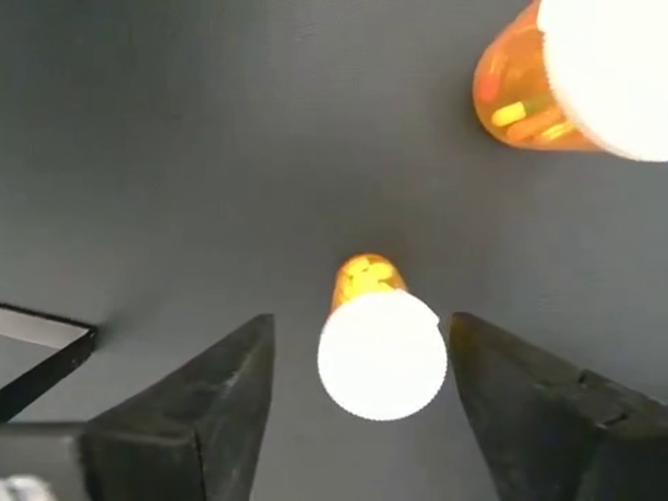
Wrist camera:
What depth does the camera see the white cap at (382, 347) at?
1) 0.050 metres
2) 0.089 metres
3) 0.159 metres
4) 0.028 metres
2
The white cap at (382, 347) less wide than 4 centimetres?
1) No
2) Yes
2
